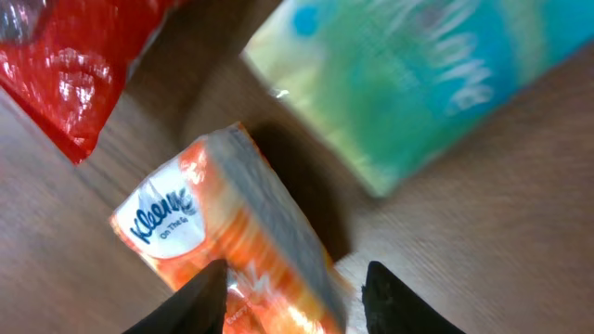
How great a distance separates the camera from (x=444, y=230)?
0.358 ft

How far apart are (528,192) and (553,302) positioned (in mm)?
47

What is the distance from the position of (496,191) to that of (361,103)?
0.064m

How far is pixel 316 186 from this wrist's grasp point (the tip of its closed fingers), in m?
0.033

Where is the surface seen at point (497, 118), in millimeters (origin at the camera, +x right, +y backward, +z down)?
(64, -94, -15)

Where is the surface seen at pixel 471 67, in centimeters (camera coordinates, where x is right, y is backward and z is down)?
(3.9, -6.5, -2.2)

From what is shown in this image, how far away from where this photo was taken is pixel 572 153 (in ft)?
0.308

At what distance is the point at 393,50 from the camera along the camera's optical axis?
68 millimetres

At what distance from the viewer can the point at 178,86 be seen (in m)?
0.109

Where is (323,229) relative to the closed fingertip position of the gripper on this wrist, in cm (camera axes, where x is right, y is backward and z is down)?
(1.2, -2.3, -1.0)

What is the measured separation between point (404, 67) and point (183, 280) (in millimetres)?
85

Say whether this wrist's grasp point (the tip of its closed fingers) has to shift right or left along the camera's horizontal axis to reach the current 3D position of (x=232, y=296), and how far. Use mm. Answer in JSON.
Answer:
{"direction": "left", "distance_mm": 18}

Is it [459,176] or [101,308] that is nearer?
[459,176]

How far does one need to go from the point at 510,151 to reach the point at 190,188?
100 millimetres

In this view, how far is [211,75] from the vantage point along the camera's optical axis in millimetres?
106

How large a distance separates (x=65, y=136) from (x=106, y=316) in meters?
0.109

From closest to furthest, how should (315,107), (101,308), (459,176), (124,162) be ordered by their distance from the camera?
(315,107)
(459,176)
(124,162)
(101,308)

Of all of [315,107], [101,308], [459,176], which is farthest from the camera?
[101,308]

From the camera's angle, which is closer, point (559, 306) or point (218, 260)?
point (218, 260)

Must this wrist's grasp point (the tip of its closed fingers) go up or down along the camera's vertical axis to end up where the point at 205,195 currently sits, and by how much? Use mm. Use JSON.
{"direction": "up", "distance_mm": 27}

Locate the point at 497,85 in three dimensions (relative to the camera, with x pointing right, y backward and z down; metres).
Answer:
(0.045, -0.066, -0.018)

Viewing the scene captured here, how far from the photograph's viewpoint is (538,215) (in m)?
0.102

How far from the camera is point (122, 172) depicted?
0.410 ft

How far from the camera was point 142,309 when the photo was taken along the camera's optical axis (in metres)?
0.150

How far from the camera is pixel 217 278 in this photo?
8.4 cm

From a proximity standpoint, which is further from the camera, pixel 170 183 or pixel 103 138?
pixel 103 138

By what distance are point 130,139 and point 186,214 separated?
0.177ft
